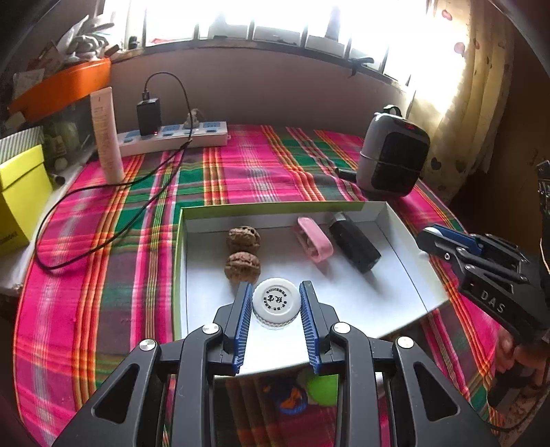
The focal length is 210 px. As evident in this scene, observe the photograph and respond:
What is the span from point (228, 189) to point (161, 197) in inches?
3.51

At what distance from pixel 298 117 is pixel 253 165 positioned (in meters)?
0.316

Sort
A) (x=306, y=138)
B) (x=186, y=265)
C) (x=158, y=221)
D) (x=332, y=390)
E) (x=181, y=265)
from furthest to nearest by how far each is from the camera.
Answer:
(x=306, y=138), (x=158, y=221), (x=186, y=265), (x=181, y=265), (x=332, y=390)

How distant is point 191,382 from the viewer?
48 millimetres

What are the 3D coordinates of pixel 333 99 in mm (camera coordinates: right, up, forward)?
(170, 386, 508)

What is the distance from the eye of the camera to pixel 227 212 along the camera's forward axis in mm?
200

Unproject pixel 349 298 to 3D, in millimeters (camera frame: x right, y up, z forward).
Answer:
(70, -61, 185)

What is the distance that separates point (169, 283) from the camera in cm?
16.9

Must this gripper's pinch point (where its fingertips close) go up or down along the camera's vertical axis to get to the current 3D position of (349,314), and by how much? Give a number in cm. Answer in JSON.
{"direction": "down", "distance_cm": 3.8}

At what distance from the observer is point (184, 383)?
0.156 ft

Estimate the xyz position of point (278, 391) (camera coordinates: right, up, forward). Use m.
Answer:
(0.002, -0.102, 0.110)

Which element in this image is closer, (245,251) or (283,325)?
(283,325)

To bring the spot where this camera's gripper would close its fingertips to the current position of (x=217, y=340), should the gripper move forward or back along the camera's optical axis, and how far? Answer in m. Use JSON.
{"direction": "back", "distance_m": 0.058}

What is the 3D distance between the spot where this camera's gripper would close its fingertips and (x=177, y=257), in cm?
7.9

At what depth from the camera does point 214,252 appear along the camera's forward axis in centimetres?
19.7

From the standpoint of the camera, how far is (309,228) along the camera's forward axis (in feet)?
0.669

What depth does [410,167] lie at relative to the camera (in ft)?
0.900

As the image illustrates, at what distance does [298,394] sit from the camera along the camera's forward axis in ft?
0.351

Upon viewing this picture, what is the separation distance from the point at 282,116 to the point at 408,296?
1.711 ft

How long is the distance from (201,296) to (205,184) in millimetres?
162

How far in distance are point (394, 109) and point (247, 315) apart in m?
0.367

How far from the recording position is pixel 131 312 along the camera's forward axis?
0.142 meters

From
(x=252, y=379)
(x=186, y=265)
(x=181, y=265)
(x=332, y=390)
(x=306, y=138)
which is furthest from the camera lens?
(x=306, y=138)

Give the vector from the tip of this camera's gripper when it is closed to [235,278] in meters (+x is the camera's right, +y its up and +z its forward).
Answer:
(-0.031, -0.001, 0.035)

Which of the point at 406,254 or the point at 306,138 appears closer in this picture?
the point at 406,254

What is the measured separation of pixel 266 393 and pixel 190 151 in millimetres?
360

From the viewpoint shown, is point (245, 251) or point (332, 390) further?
point (245, 251)
